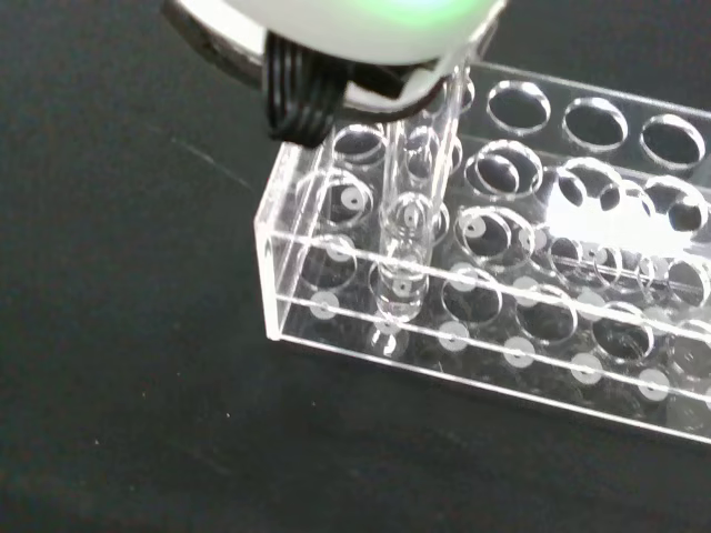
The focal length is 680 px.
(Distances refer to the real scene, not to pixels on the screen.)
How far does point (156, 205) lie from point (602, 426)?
18.5 centimetres

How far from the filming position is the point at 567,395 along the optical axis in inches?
9.44

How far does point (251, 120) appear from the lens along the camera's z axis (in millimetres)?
292

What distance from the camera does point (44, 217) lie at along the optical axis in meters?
0.26

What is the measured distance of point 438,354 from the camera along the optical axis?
0.24 meters

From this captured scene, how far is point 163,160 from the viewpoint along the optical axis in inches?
10.95

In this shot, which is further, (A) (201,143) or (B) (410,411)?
(A) (201,143)

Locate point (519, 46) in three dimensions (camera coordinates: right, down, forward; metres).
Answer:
(0.077, -0.106, 0.327)

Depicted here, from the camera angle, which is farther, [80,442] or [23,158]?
[23,158]

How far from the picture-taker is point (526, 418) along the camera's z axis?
23.7cm

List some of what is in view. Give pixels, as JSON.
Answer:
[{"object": "clear rack", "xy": [578, 228]}]

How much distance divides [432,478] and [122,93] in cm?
20.3

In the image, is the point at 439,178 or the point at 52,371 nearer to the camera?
the point at 439,178

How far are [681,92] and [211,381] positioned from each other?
0.822 feet

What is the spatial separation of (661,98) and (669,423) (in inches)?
6.23

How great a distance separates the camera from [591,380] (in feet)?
0.79

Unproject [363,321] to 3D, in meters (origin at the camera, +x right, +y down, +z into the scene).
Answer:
(0.002, 0.020, 0.248)

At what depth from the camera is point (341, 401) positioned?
0.769 feet
